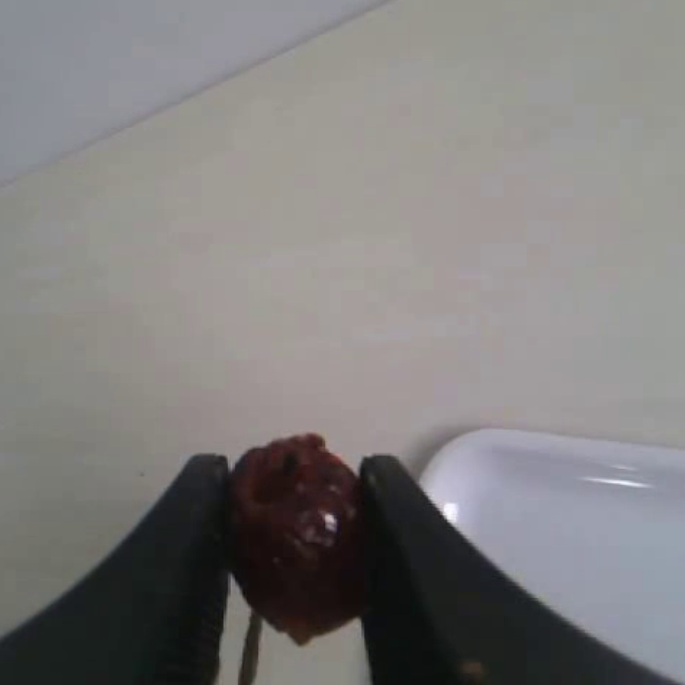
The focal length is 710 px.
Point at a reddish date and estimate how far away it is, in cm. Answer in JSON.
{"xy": [296, 518], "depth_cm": 9.9}
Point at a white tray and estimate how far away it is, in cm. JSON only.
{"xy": [634, 539], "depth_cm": 22.1}
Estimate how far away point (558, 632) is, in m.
0.070
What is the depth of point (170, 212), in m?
0.425
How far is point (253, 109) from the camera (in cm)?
39.6
